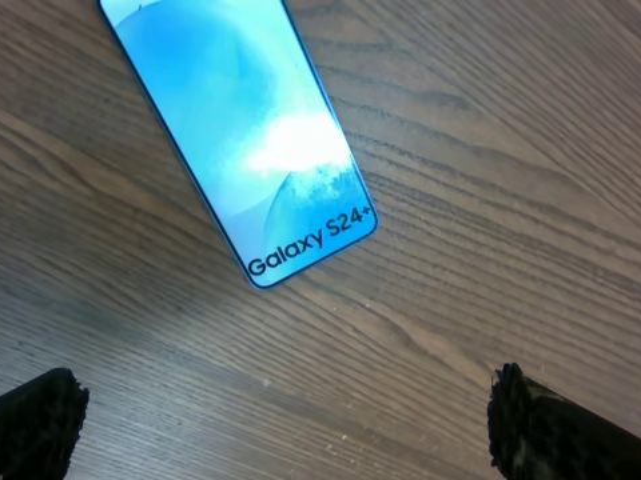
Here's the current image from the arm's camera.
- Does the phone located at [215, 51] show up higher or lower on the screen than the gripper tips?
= higher
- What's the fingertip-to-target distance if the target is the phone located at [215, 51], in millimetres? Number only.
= 157
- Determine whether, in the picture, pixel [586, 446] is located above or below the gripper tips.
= below
